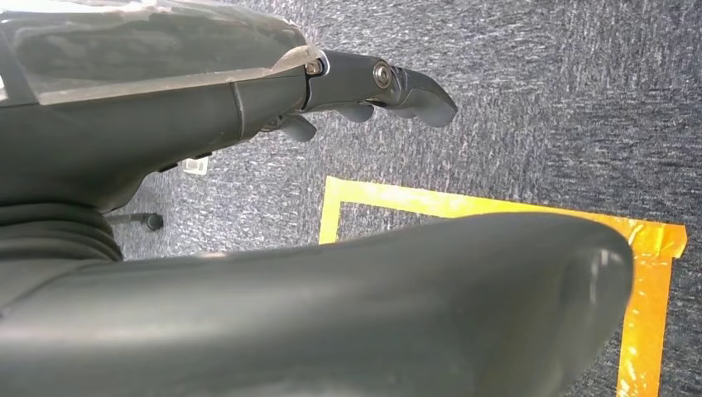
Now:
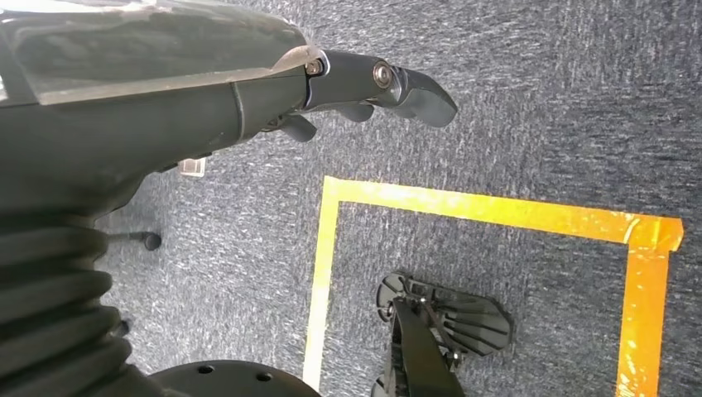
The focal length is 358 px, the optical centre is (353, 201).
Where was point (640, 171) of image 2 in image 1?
[644, 177]
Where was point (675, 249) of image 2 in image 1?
[678, 256]
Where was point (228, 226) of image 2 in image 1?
[230, 224]
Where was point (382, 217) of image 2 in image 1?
[384, 219]
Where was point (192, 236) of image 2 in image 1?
[194, 233]
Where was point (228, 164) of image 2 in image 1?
[231, 162]
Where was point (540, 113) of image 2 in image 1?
[545, 117]
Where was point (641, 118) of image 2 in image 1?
[646, 124]
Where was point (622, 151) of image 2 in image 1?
[626, 157]
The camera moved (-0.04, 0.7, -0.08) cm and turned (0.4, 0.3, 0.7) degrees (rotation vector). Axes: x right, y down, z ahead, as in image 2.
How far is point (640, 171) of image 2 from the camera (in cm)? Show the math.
Match in image 1: (644, 177)
Lens distortion: small
Without the rotation = (644, 177) rotated by (-0.4, -0.3, -0.7) degrees = (640, 176)
Disparity in y = 176 - 171 = 5 px, too small to triangulate
Depth ≈ 50.5 cm
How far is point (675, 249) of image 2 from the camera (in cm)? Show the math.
Match in image 1: (678, 256)
Lens distortion: small
Without the rotation = (678, 256) rotated by (-0.4, -0.3, -0.7) degrees = (676, 254)
Disparity in y = 254 - 249 = 5 px, too small to triangulate
Depth ≈ 48.4 cm
